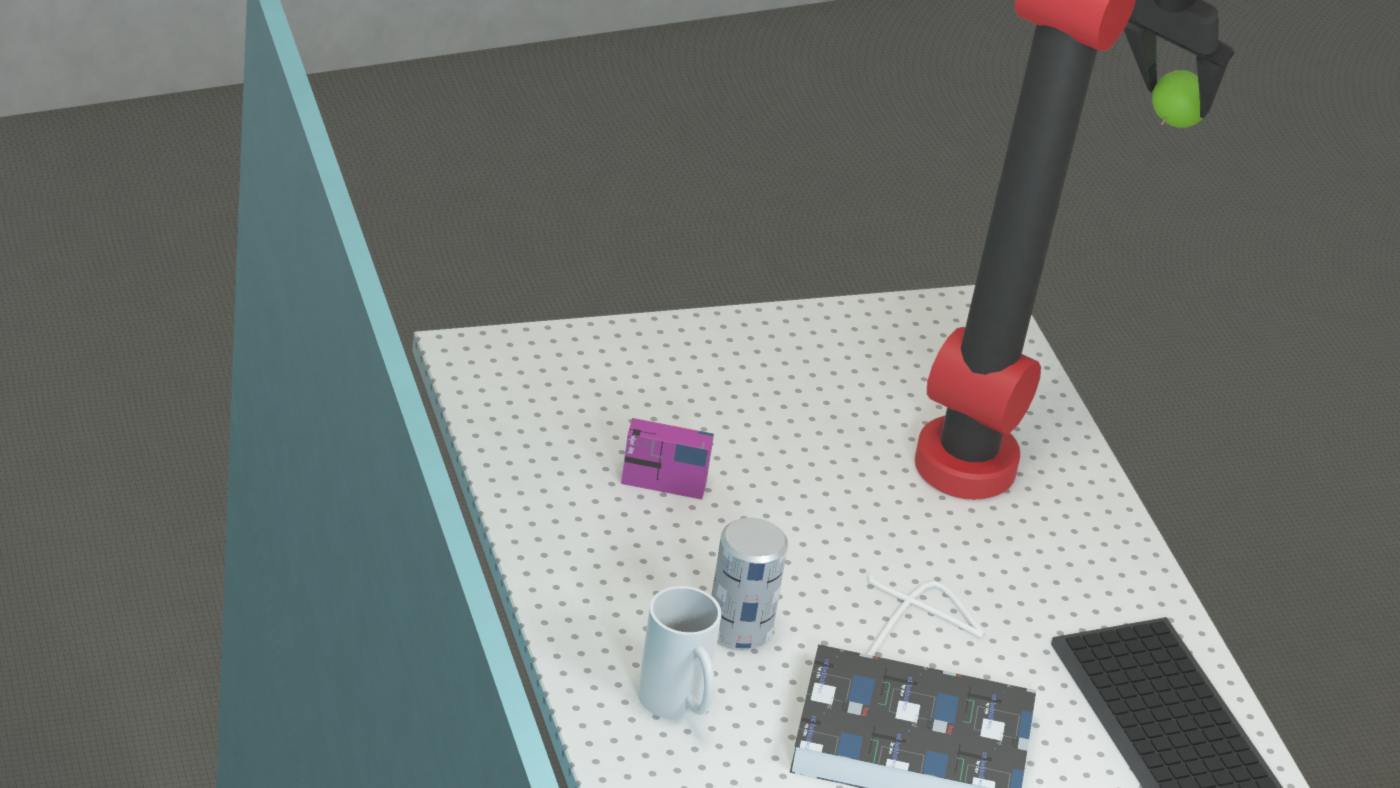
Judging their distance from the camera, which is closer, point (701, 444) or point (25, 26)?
point (701, 444)

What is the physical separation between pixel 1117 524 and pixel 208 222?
2.202 m

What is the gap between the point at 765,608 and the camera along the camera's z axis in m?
3.263

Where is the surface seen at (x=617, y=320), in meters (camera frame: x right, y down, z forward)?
(-0.091, -0.081, 3.693)

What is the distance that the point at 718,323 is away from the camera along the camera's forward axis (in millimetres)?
3710

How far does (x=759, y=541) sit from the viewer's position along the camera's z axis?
323.7cm

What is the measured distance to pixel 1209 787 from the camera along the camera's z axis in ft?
10.485

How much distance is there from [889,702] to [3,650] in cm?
170.2

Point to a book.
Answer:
(910, 725)

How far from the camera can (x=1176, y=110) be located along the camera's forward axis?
3651 mm

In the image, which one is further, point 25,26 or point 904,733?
point 25,26

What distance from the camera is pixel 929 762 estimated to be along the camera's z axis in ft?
10.329

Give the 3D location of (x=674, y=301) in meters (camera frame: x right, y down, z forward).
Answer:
(-0.040, -0.146, 5.282)

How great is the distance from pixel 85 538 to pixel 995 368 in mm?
1722

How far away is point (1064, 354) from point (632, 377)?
5.906 ft

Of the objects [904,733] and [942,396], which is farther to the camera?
[942,396]

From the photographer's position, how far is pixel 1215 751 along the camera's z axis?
3237mm

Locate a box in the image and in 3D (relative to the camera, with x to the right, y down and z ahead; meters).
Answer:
(667, 458), at (-0.034, 0.067, 3.441)

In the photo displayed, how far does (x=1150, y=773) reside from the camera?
320.3 centimetres
